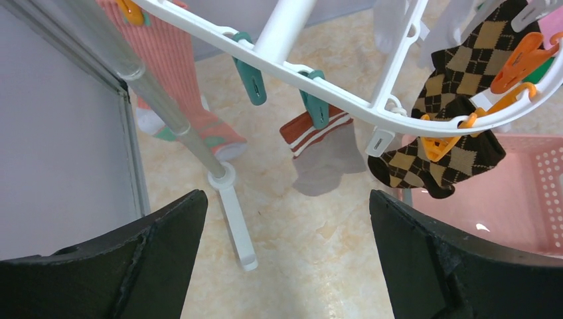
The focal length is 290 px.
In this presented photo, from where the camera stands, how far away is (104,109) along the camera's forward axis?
62.1 cm

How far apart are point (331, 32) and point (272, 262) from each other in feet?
1.747

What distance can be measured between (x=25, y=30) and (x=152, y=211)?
1.212 feet

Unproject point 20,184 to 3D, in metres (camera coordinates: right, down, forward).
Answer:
(-0.350, 0.033, 0.375)

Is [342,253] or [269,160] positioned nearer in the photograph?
[342,253]

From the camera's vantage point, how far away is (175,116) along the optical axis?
312 mm

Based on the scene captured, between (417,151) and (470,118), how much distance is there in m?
0.182

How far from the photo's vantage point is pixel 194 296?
0.533 meters

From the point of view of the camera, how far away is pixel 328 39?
67.4 cm

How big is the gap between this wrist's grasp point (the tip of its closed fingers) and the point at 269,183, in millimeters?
439

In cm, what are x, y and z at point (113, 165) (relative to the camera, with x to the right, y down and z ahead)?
(-35.8, 1.1, 58.8)

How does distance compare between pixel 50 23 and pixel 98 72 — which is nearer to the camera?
pixel 50 23

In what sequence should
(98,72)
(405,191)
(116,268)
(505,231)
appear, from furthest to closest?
(98,72), (505,231), (405,191), (116,268)

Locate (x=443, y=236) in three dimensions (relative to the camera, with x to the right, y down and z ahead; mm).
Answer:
(46, 23, 84)

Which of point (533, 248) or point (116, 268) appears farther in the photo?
point (533, 248)

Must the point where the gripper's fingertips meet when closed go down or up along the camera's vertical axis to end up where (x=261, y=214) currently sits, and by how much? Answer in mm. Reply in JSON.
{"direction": "down", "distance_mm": 90}

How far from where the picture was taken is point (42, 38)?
497 millimetres

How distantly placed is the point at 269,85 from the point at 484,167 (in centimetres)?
46.8

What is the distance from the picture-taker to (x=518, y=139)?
51.5 centimetres

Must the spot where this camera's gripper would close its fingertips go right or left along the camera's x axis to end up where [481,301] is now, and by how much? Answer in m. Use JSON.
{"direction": "right", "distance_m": 0.043}

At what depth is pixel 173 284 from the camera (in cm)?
10.8

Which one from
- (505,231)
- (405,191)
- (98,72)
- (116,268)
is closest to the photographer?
(116,268)

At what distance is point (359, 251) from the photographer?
1.776 feet

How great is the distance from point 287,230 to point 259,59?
0.430 metres

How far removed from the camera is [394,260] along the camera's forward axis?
0.372ft

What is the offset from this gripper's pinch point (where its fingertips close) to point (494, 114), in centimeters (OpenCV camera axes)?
(15.0, -5.2, 5.5)

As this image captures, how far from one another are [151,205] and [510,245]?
2.294 ft
